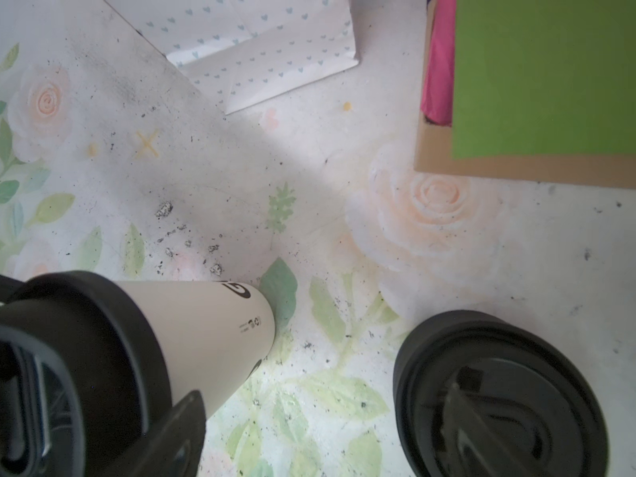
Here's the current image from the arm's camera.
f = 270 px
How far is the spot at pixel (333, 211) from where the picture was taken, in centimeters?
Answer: 19 cm.
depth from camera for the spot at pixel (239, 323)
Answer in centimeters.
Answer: 15 cm.
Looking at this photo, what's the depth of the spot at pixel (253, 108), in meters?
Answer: 0.22 m.
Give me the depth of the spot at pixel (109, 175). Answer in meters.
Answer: 0.25 m.
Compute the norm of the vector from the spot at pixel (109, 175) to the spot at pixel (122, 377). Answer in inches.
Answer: 9 in.
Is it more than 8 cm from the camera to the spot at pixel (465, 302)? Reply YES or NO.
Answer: YES.
